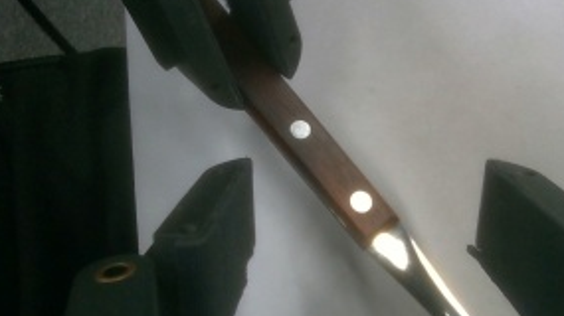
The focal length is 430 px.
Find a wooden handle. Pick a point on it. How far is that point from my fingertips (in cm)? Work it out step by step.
Where the fingertips would meet: at (362, 185), depth ≈ 11.2 cm
Wooden handle: at (301, 137), depth ≈ 12.2 cm
Forward = object depth - fingertip depth = 12.2 - 11.2 = 1.0 cm
Right of the fingertips ≈ -1.6 cm
Down from the fingertips ≈ -1.3 cm
Distance = √(forward² + right² + down²) = √(1.0² + (-1.6)² + (-1.3)²) = 2.3 cm
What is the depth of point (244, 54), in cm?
13.0
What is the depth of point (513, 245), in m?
0.083
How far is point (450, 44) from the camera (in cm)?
17.3
